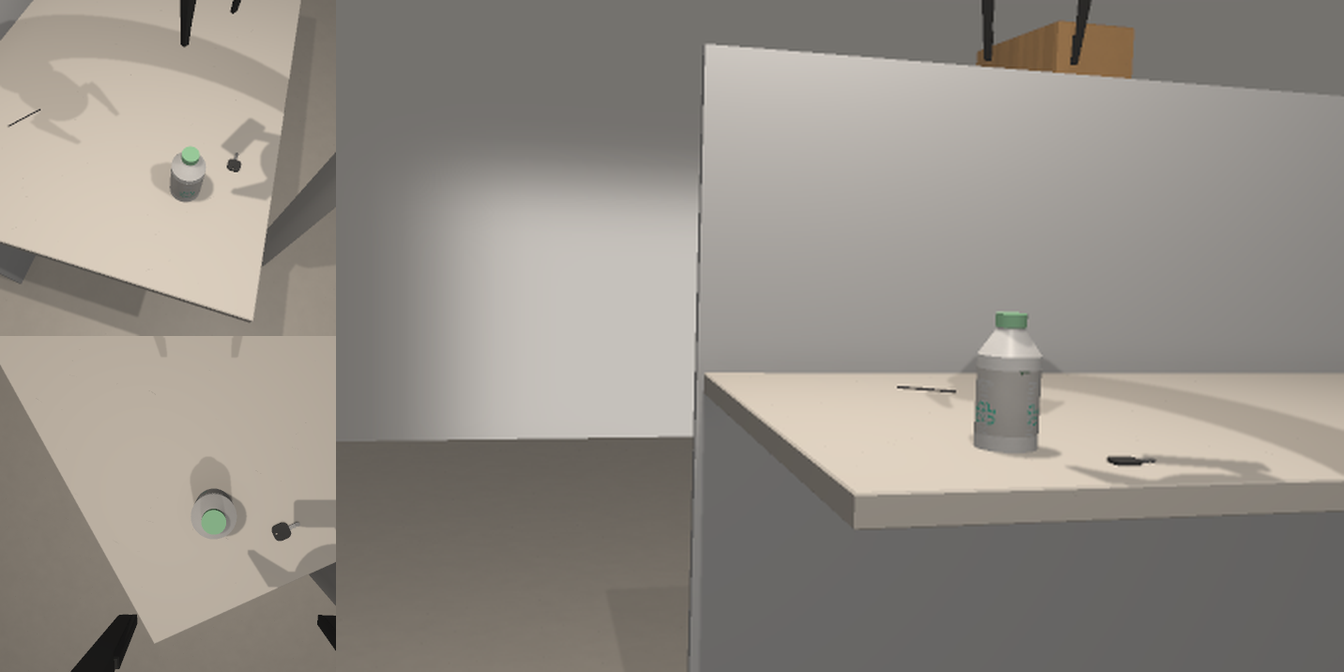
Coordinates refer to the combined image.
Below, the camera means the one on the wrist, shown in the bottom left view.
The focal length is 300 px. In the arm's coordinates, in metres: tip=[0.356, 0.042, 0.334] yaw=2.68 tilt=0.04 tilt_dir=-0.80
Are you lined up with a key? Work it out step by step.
Key: pixel (283, 530)
Going straight down, the gripper lands at: (218, 517)
Error right in the image ~ 0.106 m
Error up in the image ~ -0.043 m
Image right, in the arm's axes = (cos(yaw), sin(yaw)) = (cos(2.68), sin(2.68)) = (-0.895, 0.445)
Image up, in the arm's axes = (-sin(yaw), cos(yaw)) = (-0.445, -0.895)
Move = error right * image right + error up * image up = 0.106 * (-0.895, 0.445) + (-0.043) * (-0.445, -0.895) = (-0.076, 0.086) m
New position = tip + move = (0.356, 0.042) + (-0.076, 0.086) = (0.280, 0.128) m
Length of the move = sqrt((-0.076)**2 + 0.086**2) = 0.115 m
Lined up (within 0.02 m)? 0.115 >= 0.02, so no
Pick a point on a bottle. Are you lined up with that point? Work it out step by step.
Bottle: pixel (213, 514)
Going straight down, the gripper lands at: (218, 517)
Error right in the image ~ -0.006 m
Error up in the image ~ 0.004 m
Image right, in the arm's axes = (cos(yaw), sin(yaw)) = (cos(2.68), sin(2.68)) = (-0.895, 0.445)
Image up, in the arm's axes = (-sin(yaw), cos(yaw)) = (-0.445, -0.895)
Move = error right * image right + error up * image up = -0.006 * (-0.895, 0.445) + 0.004 * (-0.445, -0.895) = (0.004, -0.006) m
New position = tip + move = (0.356, 0.042) + (0.004, -0.006) = (0.360, 0.036) m
Length of the move = sqrt(0.004**2 + (-0.006)**2) = 0.007 m
Lined up (within 0.02 m)? 0.007 < 0.02, so yes
